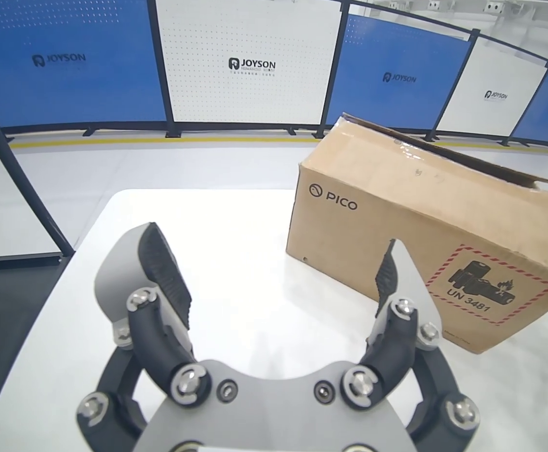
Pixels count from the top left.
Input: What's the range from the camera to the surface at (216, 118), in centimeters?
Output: The surface at (216, 118) sits about 218.8 centimeters away.
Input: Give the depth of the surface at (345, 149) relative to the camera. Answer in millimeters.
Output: Somewhere near 296 millimeters.
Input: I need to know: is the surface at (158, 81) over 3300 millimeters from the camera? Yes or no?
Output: no
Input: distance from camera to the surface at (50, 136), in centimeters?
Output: 194.3 centimeters or so.
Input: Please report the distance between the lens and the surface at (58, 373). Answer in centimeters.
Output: Roughly 23.8 centimeters.
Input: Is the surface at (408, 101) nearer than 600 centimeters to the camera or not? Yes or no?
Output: yes
